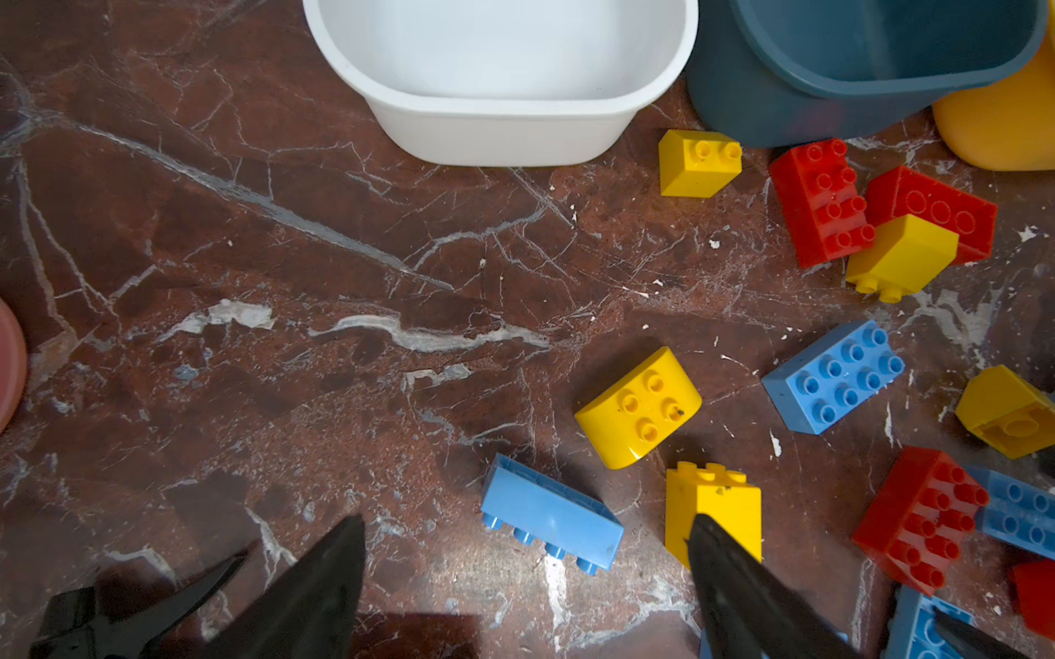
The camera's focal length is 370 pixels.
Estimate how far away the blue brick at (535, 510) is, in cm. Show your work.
Actual span: about 6.6 cm
Edges: (484, 486), (618, 548)
Apparent span = sqrt((618 - 484)^2 + (548 - 486)^2) = 148 px
Distance = focal length * actual span / apparent span = 370 * 6.6 / 148 = 16.5 cm
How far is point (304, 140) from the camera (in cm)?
20.4
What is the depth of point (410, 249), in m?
0.203
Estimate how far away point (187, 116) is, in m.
0.200
